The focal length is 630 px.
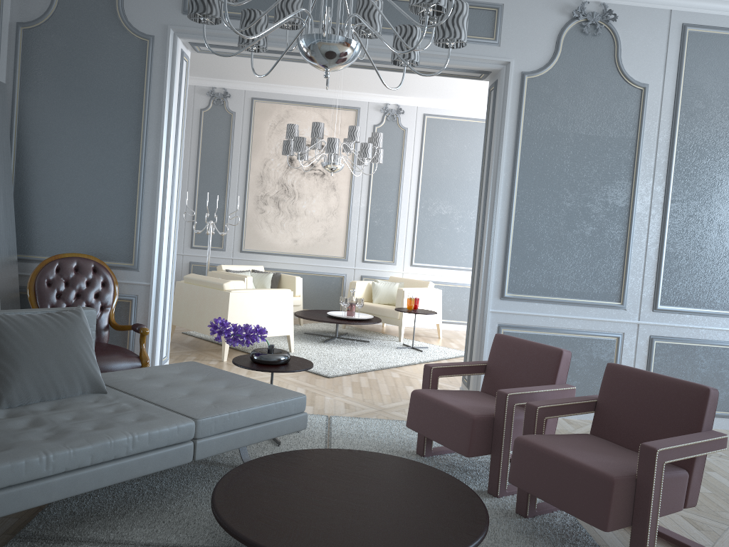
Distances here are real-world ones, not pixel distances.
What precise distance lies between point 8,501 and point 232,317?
3227mm

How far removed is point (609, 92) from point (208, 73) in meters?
4.69

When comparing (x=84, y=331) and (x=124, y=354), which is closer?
(x=84, y=331)

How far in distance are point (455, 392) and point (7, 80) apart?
127 inches

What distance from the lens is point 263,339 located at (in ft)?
10.4

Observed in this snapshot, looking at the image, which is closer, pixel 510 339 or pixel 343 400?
pixel 510 339

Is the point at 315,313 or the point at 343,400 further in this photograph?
the point at 315,313

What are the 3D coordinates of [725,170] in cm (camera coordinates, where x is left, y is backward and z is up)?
(-232, -407, 59)

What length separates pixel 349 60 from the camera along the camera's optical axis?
87.3 inches

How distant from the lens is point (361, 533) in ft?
5.87

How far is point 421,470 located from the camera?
2312 mm

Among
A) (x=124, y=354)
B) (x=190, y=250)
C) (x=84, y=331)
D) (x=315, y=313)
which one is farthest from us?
(x=190, y=250)

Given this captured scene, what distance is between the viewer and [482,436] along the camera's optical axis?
8.82ft

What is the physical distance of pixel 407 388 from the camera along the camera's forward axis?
4556 mm

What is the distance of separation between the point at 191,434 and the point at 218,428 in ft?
0.43

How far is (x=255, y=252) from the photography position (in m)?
7.56

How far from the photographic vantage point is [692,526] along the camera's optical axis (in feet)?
8.50

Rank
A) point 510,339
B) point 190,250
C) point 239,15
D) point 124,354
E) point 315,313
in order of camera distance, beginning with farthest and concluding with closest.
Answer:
point 190,250
point 315,313
point 239,15
point 124,354
point 510,339

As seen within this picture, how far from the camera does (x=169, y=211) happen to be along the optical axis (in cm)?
397

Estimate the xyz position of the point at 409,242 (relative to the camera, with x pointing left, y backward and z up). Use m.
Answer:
(-0.55, -7.65, 0.24)

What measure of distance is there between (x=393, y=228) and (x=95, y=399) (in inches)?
216

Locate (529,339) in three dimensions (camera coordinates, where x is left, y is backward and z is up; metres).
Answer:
(-1.06, -4.06, -0.49)

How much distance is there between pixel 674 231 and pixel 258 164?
15.9 ft
